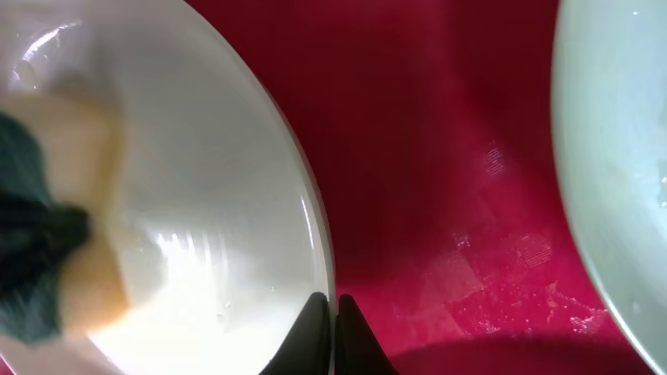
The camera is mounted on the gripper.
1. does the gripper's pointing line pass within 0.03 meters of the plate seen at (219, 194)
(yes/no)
No.
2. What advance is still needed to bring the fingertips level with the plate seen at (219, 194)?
Approx. 2.8 centimeters.
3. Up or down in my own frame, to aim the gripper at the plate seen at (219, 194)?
Up.
